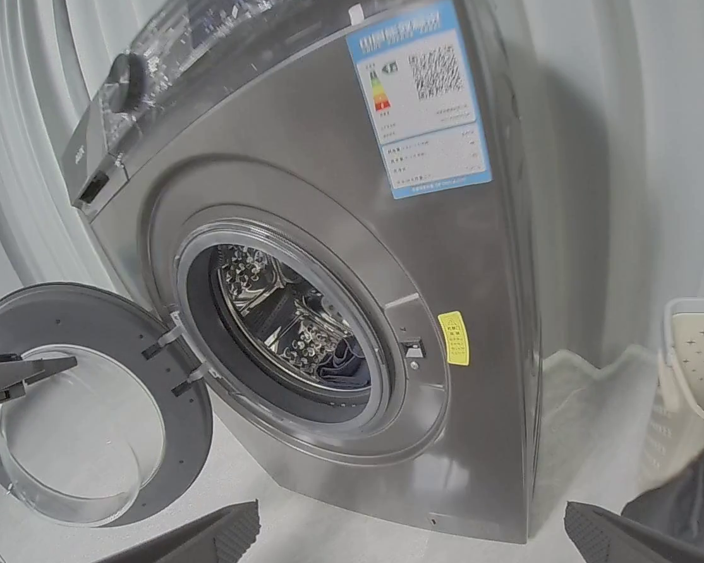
pixel x=497, y=538 depth from viewpoint:
16.4 in.
dist pixel x=497, y=155 to pixel x=497, y=538:
23.1 in.
dist pixel x=440, y=288 to pixel x=665, y=98:
26.4 in.
which nearer pixel x=665, y=98 or pixel x=497, y=155:
Pixel x=497, y=155.
pixel x=281, y=548 depth value:
22.7 in.
further back: pixel x=378, y=543 or pixel x=440, y=288:
Pixel x=378, y=543.
pixel x=585, y=436 depth estimate:
21.4 in.
